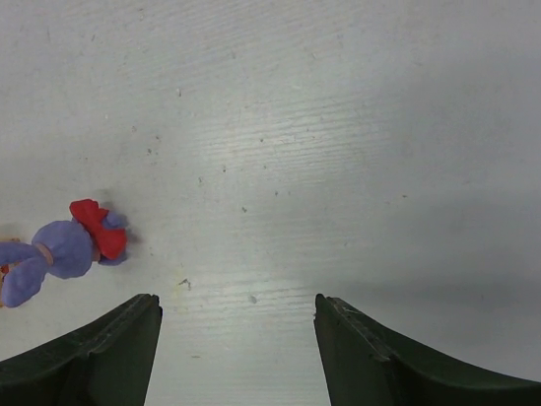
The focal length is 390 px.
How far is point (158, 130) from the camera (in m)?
0.237
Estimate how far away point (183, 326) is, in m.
0.250
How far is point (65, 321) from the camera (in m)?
0.282
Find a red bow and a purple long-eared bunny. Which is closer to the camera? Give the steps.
Red bow: pixel (109, 240), depth ≈ 23.4 cm
Purple long-eared bunny: pixel (64, 248), depth ≈ 21.3 cm
Depths: 21.3 < 23.4
Closer: purple long-eared bunny
